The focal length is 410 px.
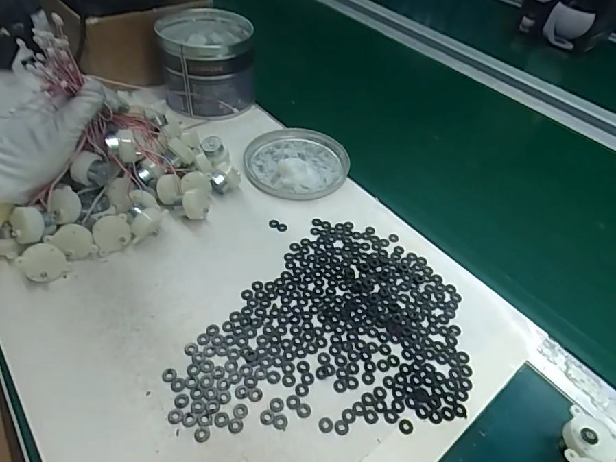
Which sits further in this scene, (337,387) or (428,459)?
(337,387)

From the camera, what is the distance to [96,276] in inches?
14.74

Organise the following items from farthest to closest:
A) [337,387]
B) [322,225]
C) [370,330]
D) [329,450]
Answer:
1. [322,225]
2. [370,330]
3. [337,387]
4. [329,450]

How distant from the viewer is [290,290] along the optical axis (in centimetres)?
38.0

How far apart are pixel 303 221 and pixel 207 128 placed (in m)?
0.214

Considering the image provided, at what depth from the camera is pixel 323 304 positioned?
1.228ft

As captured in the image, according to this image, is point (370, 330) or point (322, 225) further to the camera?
point (322, 225)

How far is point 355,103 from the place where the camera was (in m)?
1.349

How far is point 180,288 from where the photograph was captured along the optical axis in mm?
375

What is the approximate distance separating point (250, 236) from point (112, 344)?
16.4 centimetres

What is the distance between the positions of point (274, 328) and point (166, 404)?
0.102 m

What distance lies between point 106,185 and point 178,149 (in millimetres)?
81

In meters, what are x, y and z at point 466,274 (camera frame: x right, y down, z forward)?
(0.162, 0.045, 0.414)

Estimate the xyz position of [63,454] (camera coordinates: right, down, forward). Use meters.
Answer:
(-0.160, 0.147, 0.265)

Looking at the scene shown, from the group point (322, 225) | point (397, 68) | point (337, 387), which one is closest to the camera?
point (337, 387)

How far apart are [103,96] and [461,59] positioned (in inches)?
26.83

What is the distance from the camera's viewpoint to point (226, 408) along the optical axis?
0.993ft

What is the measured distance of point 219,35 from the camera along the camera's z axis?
588 millimetres

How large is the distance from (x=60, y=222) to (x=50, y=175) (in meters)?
0.043

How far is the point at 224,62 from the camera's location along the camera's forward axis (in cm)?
50.7

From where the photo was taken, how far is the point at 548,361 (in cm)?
35.4

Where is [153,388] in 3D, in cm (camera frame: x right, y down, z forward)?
(-11.7, 12.0, 30.7)

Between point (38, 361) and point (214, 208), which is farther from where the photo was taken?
point (214, 208)
